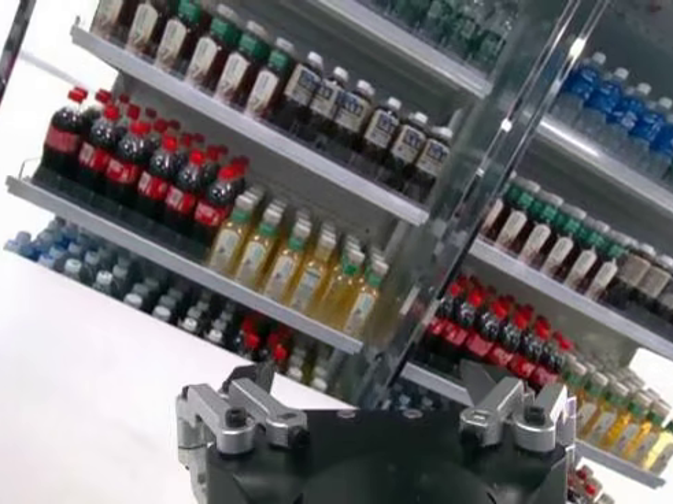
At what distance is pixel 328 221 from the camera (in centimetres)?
136.8

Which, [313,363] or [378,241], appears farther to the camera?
[378,241]

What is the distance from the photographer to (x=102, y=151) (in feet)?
3.33

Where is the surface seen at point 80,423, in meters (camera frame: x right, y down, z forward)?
(-0.220, 0.147, 0.385)

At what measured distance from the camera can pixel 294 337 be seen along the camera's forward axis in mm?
1279

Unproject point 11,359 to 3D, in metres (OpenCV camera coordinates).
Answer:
(-0.298, 0.099, 0.414)

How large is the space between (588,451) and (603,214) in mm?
738

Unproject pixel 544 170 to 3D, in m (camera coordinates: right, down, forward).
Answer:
(0.643, -0.251, 1.385)

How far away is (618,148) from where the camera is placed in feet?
3.88

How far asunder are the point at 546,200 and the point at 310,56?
2.266ft

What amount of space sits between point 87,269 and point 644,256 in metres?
1.46

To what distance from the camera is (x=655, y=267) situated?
119.5 cm

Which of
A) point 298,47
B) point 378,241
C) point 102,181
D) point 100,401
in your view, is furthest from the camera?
point 378,241

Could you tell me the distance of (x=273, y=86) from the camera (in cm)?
104.2

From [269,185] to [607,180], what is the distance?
0.99 metres

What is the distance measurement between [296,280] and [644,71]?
121.9 centimetres

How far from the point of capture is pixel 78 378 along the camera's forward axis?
0.43 metres

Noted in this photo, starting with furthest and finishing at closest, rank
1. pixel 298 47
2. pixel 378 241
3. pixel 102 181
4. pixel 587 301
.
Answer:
pixel 378 241
pixel 298 47
pixel 587 301
pixel 102 181

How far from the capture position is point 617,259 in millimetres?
1195

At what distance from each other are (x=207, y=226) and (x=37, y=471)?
0.77 m

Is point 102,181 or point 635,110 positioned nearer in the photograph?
point 102,181

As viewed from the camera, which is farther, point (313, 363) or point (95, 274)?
point (313, 363)

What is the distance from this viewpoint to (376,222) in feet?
4.78
